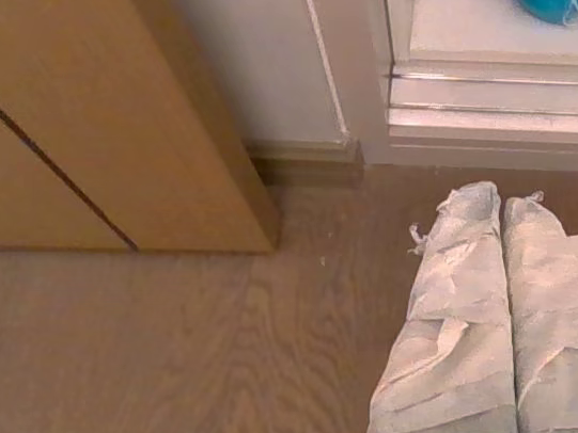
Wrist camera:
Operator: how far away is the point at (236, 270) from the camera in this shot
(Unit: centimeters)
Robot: 82.4 centimeters
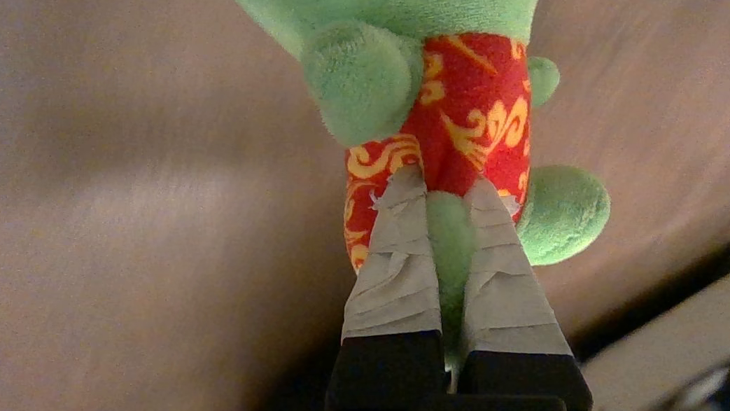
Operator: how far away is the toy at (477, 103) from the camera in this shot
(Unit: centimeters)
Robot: 13.1 centimeters
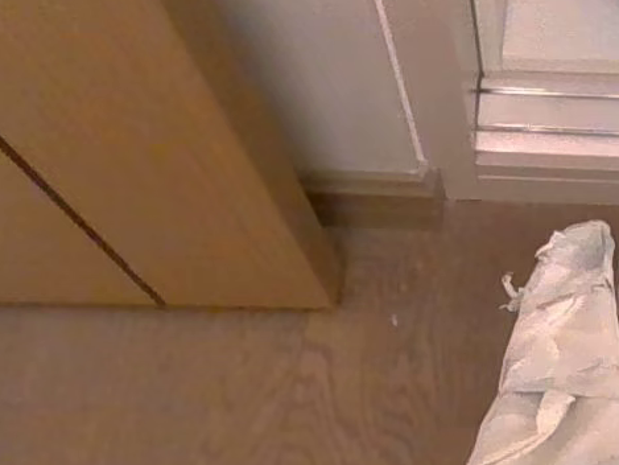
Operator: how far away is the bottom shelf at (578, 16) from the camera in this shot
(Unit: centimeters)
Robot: 82.3 centimeters
